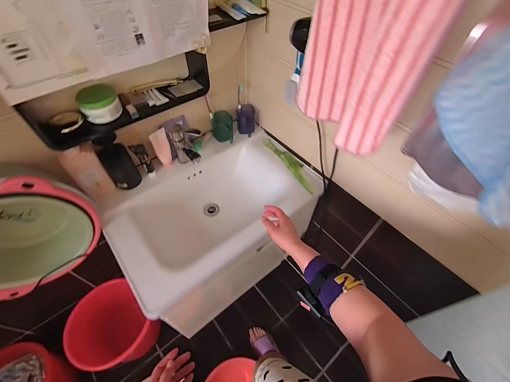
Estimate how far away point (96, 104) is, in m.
0.617
